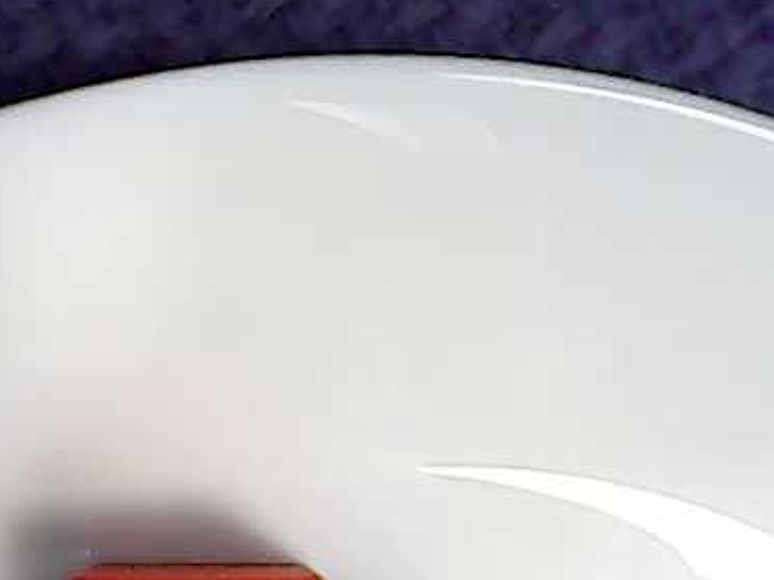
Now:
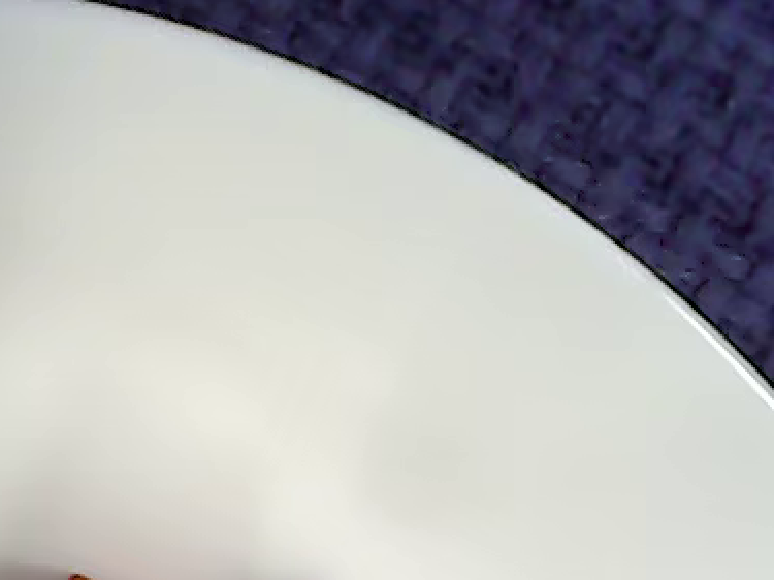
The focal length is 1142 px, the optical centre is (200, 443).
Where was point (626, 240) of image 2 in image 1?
out of view
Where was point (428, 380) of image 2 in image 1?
out of view
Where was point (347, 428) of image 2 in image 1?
out of view
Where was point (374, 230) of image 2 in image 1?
out of view
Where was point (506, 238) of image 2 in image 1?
out of view
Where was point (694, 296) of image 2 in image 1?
out of view
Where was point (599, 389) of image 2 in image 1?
out of view
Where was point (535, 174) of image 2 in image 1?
out of view
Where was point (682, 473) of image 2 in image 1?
out of view
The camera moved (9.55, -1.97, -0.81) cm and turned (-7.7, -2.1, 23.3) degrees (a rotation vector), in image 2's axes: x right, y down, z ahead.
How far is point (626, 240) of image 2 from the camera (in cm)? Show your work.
Match in image 1: out of view, so can't triangulate
Depth: about 12.0 cm
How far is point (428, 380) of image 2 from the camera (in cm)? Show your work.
Match in image 1: out of view, so can't triangulate
Depth: about 11.4 cm
